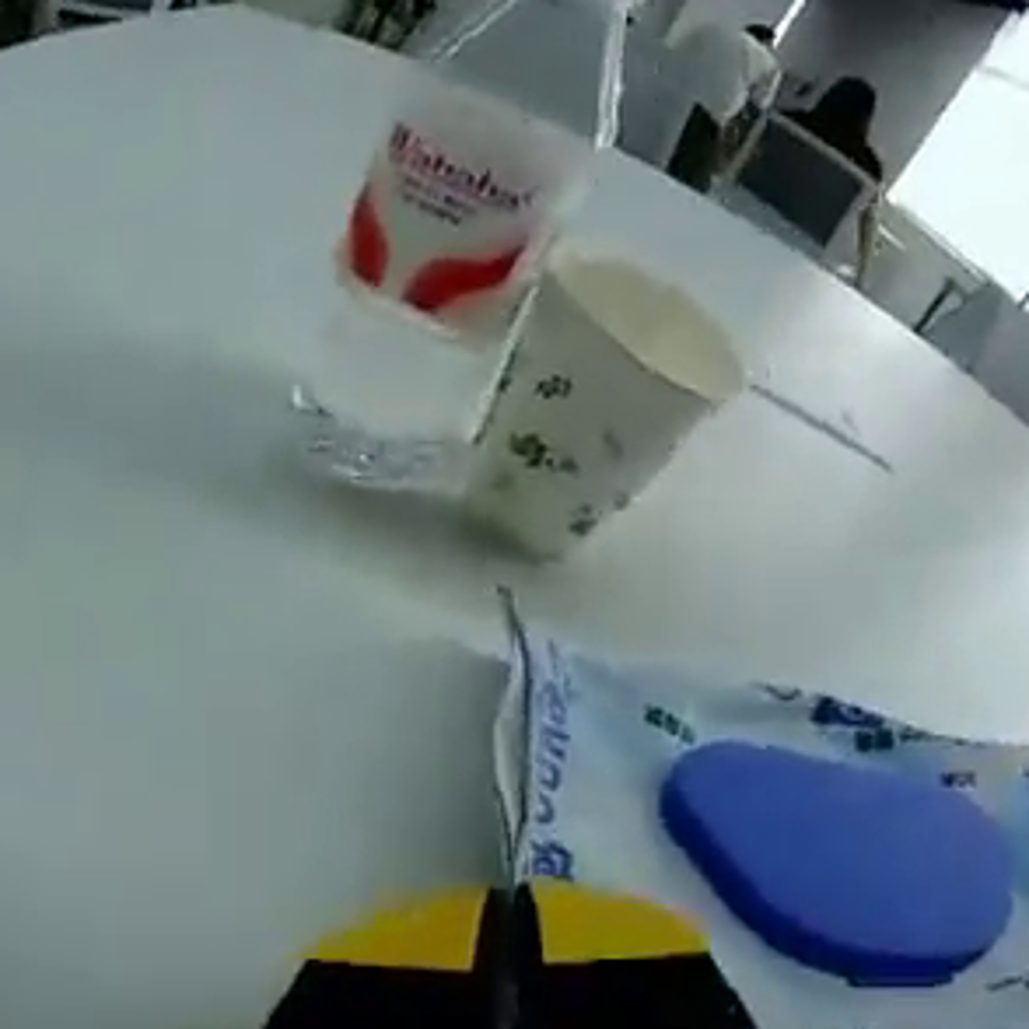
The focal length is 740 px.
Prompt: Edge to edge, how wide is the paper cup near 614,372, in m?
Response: 0.054 m

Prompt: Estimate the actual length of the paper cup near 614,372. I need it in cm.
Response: 9.8 cm

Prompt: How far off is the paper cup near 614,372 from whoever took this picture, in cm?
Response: 18.9 cm

